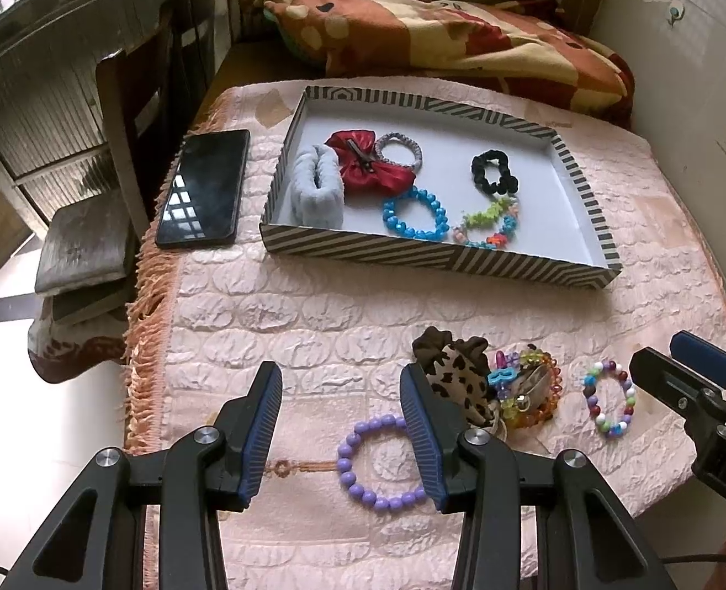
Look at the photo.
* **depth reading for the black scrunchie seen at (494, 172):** 34.1cm
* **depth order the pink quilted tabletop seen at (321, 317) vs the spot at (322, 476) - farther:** the pink quilted tabletop seen at (321, 317)
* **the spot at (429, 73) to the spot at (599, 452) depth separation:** 19.0cm
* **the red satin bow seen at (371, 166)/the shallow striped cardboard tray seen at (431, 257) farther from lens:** the red satin bow
